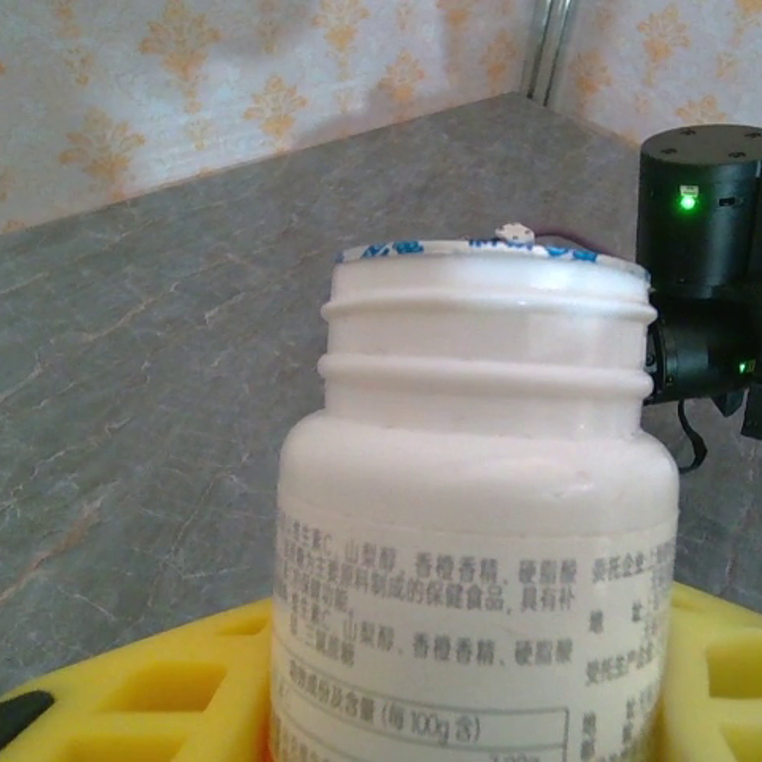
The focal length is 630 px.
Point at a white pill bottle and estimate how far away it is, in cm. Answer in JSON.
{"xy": [478, 477], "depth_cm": 5.6}
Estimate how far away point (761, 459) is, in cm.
36.6
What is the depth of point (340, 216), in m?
0.49
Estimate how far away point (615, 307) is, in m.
0.06
